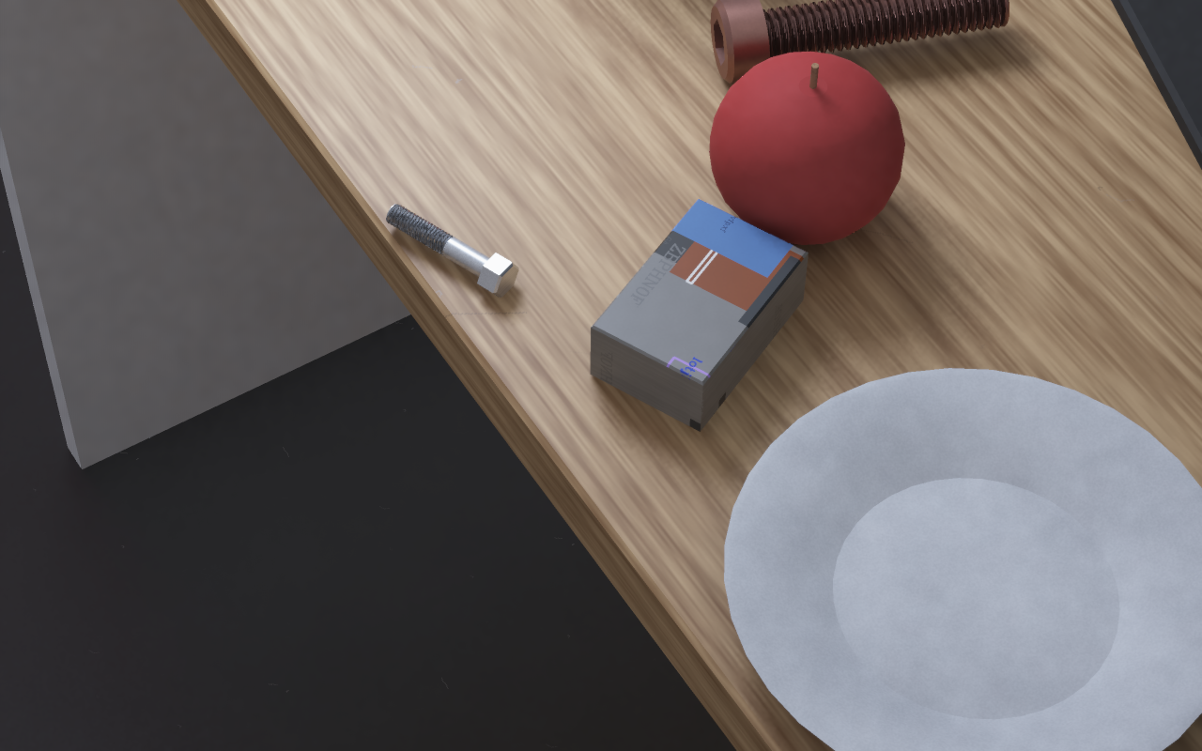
What's the depth of the plate near 972,570 in this frame? 90.3cm
Camera-to-bolt near 456,251 range? 97.5cm
I want to know how far the box near 698,314 is from the camera. 93.6cm
